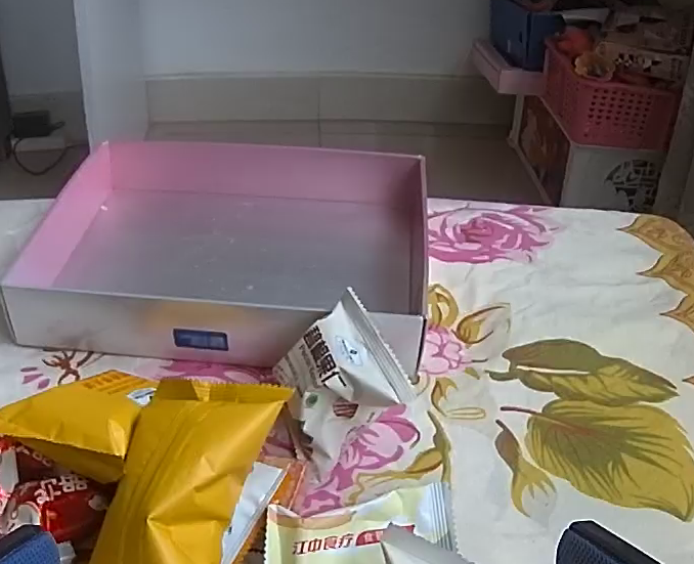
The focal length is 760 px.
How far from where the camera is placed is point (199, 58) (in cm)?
137.9

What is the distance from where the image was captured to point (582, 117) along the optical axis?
1.061 metres

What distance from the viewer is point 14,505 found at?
1.047ft

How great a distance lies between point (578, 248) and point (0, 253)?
0.432 meters

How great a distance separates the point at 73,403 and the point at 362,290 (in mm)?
228

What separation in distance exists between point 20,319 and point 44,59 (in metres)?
1.020

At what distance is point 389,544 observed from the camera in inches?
11.57

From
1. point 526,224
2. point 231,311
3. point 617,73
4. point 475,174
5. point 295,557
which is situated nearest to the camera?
point 295,557

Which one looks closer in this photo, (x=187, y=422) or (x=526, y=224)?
(x=187, y=422)

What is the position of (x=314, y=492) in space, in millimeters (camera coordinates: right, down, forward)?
(-16, 104, 367)

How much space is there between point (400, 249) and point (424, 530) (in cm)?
25.3

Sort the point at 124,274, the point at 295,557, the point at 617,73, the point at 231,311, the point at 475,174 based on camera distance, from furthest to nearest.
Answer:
the point at 475,174 > the point at 617,73 > the point at 124,274 > the point at 231,311 > the point at 295,557

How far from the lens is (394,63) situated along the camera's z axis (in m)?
1.416

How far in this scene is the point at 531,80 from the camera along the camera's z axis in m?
1.218

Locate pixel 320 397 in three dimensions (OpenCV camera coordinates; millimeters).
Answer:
(-13, 56, 368)

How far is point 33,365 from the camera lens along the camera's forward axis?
433 millimetres

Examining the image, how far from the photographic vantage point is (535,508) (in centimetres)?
36.6

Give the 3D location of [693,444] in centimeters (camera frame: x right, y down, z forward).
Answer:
(20.2, 9.1, 40.5)

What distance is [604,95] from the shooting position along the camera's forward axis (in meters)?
1.030

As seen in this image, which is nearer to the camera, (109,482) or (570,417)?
(109,482)

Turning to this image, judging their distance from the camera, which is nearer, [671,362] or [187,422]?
[187,422]

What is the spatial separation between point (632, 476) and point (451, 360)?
0.128 metres

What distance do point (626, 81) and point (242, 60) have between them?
0.713 metres
